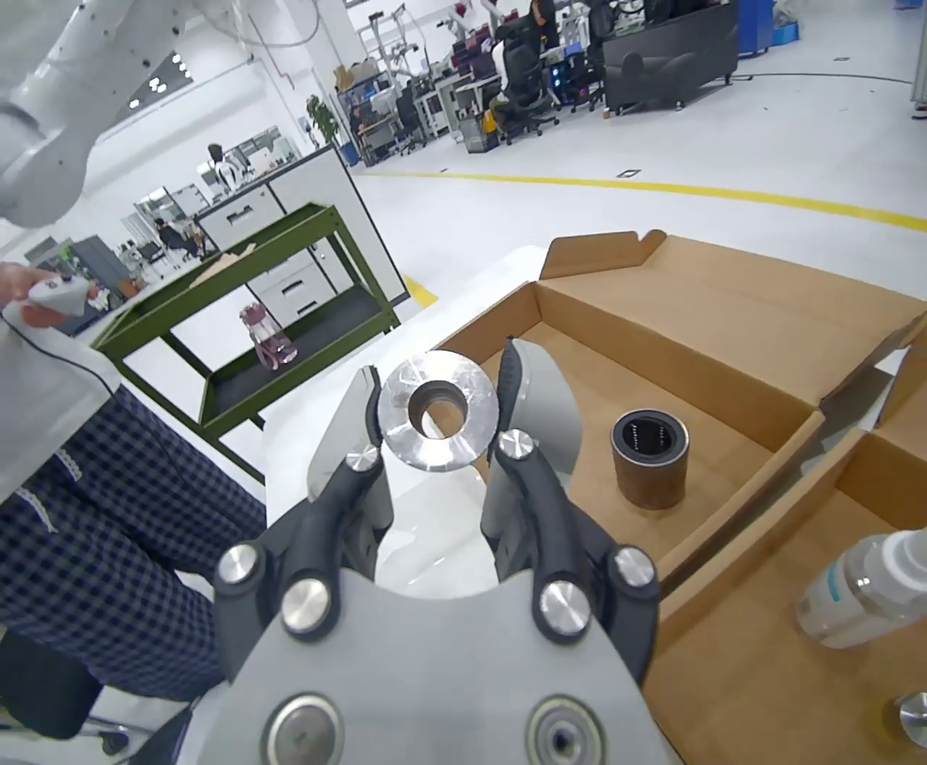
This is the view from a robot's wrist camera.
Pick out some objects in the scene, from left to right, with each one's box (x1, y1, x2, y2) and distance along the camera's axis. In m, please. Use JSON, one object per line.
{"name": "green utility cart", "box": [94, 204, 400, 482], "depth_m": 1.121}
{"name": "white drawer cabinet", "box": [199, 185, 285, 251], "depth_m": 1.578}
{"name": "pink transparent bottle", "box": [240, 303, 298, 370], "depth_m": 1.153}
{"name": "white drawer cabinet", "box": [248, 250, 315, 293], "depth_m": 1.837}
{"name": "white drawer cabinet", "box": [255, 263, 336, 327], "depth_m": 1.903}
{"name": "green potted plant", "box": [306, 95, 339, 144], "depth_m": 5.448}
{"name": "cardboard box", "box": [334, 65, 354, 93], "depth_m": 5.060}
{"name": "black office chair", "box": [396, 84, 427, 154], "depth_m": 5.512}
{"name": "cardboard box", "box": [441, 231, 925, 579], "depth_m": 0.274}
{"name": "black office chair", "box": [503, 34, 559, 145], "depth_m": 3.563}
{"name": "black office chair", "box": [584, 0, 617, 112], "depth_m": 2.993}
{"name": "black sofa", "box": [603, 0, 739, 113], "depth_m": 2.505}
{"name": "dark cylindrical bearing", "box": [611, 409, 689, 510], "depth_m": 0.266}

